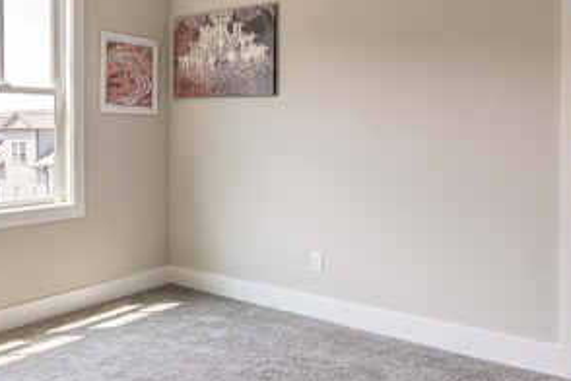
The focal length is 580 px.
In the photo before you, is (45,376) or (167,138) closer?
(45,376)

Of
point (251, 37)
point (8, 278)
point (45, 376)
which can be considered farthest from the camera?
point (251, 37)

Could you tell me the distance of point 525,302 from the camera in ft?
10.7

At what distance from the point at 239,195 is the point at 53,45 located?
1.65 m

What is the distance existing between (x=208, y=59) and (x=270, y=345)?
2.05 m

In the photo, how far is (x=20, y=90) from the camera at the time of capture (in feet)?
11.0

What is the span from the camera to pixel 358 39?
3585 mm

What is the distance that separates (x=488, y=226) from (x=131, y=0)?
9.10ft

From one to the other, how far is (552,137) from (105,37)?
2.78 metres

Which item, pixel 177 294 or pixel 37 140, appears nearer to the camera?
pixel 37 140

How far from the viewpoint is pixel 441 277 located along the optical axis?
136 inches

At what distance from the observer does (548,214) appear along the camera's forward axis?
3.15 metres

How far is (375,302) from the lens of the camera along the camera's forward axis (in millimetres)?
3674

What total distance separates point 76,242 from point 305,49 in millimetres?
1993

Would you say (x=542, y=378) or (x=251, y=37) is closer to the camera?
(x=542, y=378)

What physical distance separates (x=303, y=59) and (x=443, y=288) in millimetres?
1613

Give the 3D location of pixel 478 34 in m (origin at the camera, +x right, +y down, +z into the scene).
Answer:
(1.01, -0.85, 3.23)

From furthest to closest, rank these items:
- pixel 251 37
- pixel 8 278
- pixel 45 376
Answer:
pixel 251 37, pixel 8 278, pixel 45 376

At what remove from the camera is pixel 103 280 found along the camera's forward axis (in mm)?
3990

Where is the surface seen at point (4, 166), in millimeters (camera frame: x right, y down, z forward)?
(-1745, -148, 3356)

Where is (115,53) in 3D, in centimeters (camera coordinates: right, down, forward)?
(-122, -98, 392)

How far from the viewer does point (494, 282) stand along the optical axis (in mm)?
3326

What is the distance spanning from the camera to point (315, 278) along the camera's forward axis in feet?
12.7
